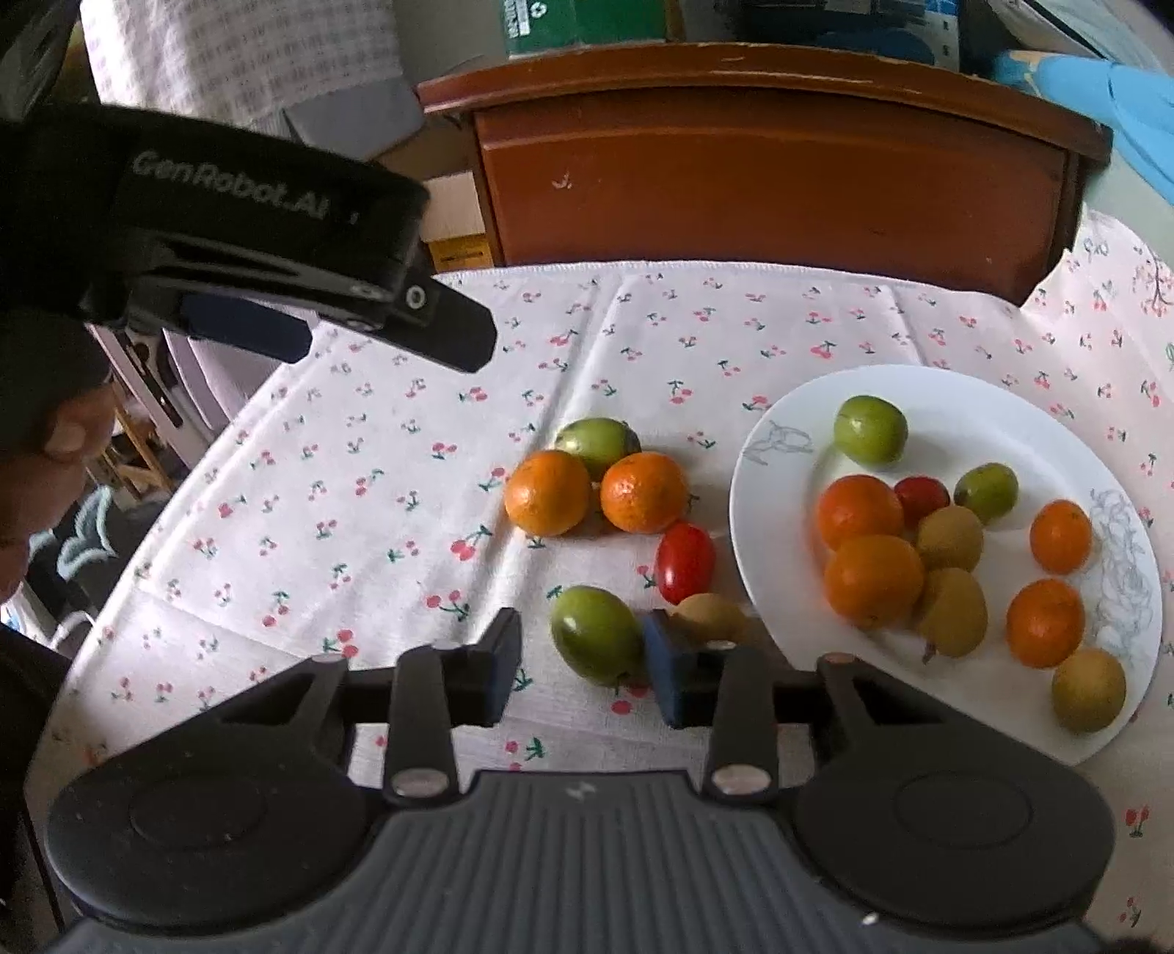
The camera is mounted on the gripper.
How wide is the green fruit @ x=593, y=624, for grasping purposes?
2.5cm.
How far back from the lens is the brownish-green fruit @ x=952, y=531?
15.5cm.
Is it the red tomato @ x=687, y=558 or the white plate that's closer to the camera?
The red tomato.
